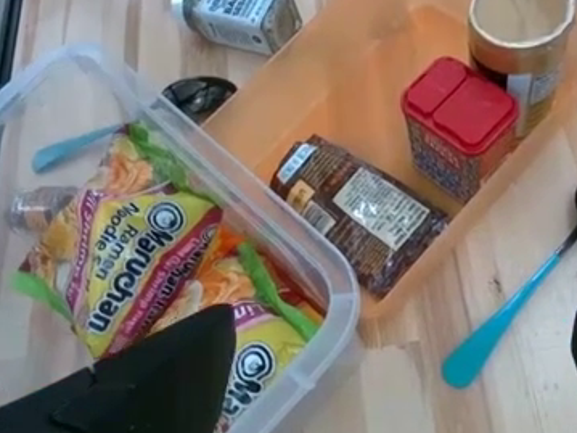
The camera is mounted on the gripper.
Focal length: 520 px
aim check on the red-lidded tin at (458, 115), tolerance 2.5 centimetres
No.
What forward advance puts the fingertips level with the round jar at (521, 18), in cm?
Roughly 22.8 centimetres.
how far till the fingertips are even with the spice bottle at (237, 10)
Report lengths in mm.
Roughly 384 millimetres.
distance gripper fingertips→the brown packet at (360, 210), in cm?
Roughly 27.8 centimetres.
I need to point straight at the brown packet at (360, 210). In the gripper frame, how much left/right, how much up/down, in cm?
0.8 centimetres to the left / 6.2 centimetres down.
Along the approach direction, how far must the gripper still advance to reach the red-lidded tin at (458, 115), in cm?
Roughly 22.4 centimetres.
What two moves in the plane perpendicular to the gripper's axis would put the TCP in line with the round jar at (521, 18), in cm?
8.4 centimetres to the right / 6.7 centimetres up.
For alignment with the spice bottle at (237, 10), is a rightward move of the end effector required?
No.
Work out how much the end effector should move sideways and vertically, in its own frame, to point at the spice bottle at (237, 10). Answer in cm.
11.2 centimetres to the left / 7.9 centimetres up.
